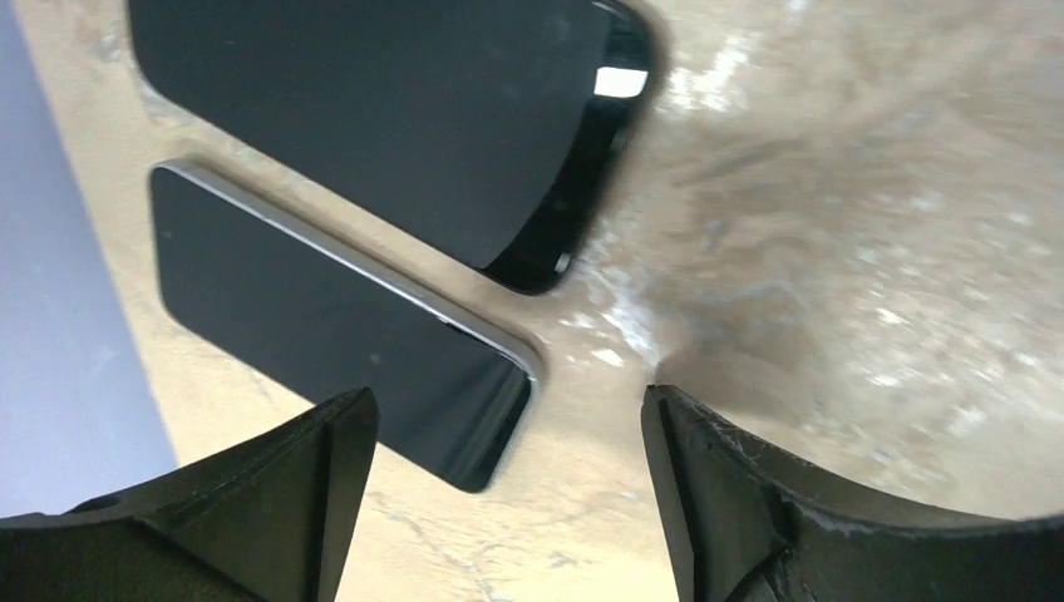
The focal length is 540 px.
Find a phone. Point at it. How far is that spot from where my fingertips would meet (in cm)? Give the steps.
Where the fingertips would meet: pixel (511, 397), depth ≈ 14.8 cm
Phone: pixel (319, 316), depth ≈ 18.0 cm
Ahead = object depth − fingertip depth = 18.0 − 14.8 = 3.2 cm
Right of the fingertips ≈ -6.6 cm
Down from the fingertips ≈ -2.1 cm
Distance = √(ahead² + right² + down²) = √(3.2² + (-6.6)² + (-2.1)²) = 7.6 cm
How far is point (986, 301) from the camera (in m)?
0.111
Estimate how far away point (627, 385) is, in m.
0.155
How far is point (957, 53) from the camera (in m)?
0.094
